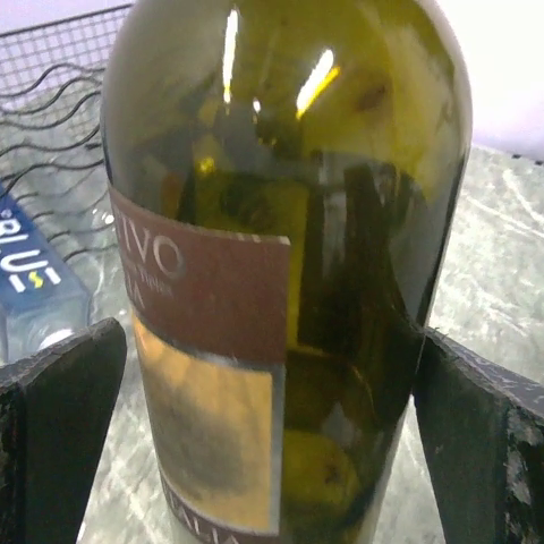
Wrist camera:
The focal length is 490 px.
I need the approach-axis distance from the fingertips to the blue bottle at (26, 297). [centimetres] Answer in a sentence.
Measured along the approach axis, the fingertips are short of the blue bottle at (26, 297) by 11.6 centimetres.
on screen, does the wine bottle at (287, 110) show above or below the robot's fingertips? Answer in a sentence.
In the frame, the wine bottle at (287, 110) is above the robot's fingertips.
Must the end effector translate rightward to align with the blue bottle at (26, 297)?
no
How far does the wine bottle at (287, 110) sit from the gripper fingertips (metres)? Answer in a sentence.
The gap between the jaw tips and the wine bottle at (287, 110) is about 0.086 metres.
